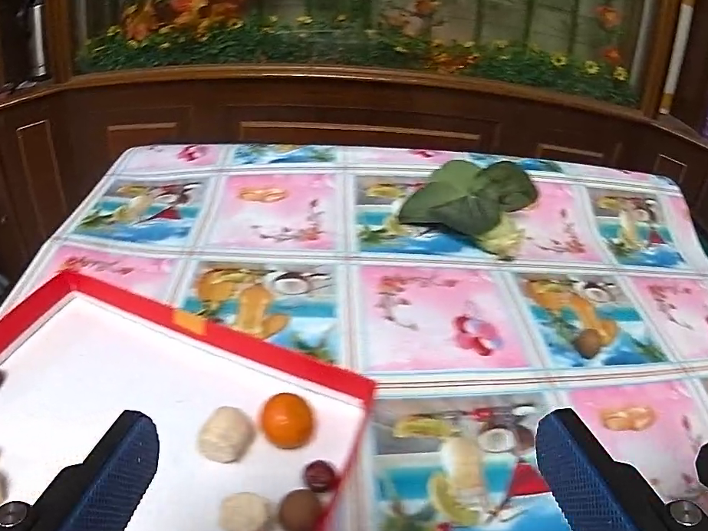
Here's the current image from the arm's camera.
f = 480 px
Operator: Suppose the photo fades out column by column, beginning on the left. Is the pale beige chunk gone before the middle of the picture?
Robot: yes
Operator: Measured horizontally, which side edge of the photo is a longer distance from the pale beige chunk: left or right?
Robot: right
